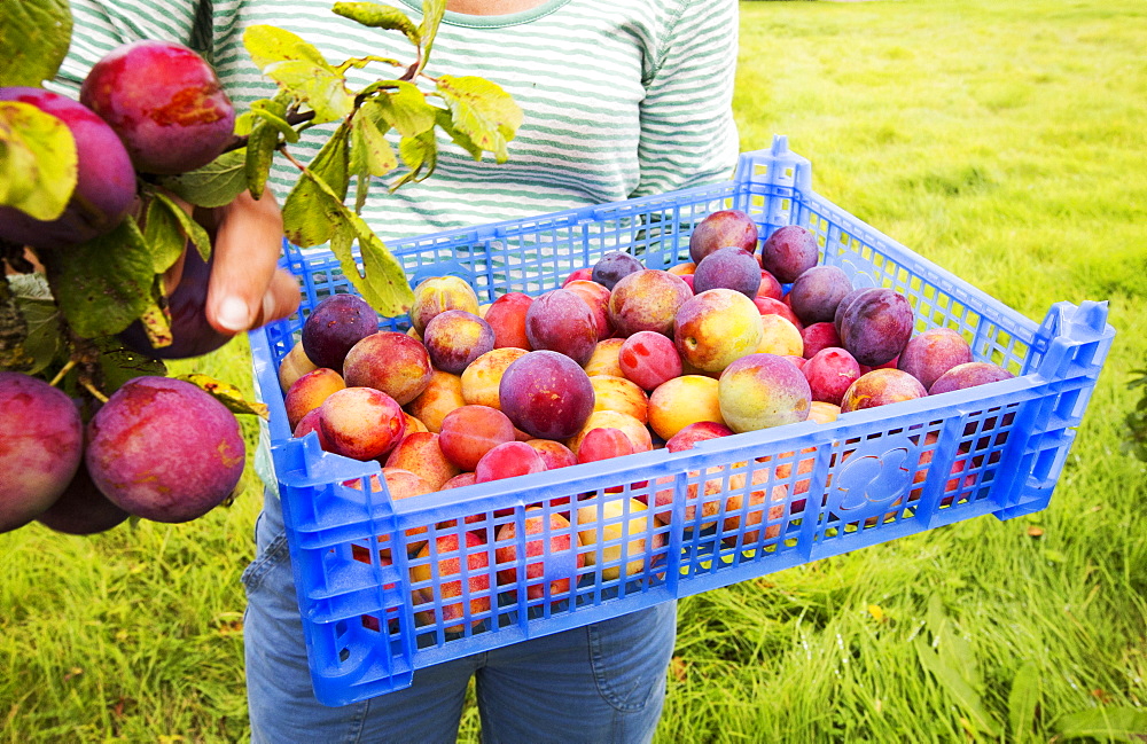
How far from the camera would you say the blue plastic crate near <699, 488> is?
a: 97 mm
b: 465 mm
c: 212 mm
b
How far from the camera would you say the plum tree leaf near <373, 252> is?
a: 732 mm
b: 394 mm
b
How far from the camera would you say the ripe plum near <164, 449> is?
a: 547 mm
b: 339 mm
b
How far from the camera would you say the surface at <685, 393> is?
a: 1185 mm
b: 582 mm
c: 4925 mm
d: 2416 mm
b
How far from the camera would you say the surface at <1059, 391> is?
a: 320 mm
b: 1217 mm
c: 500 mm
d: 780 mm
c
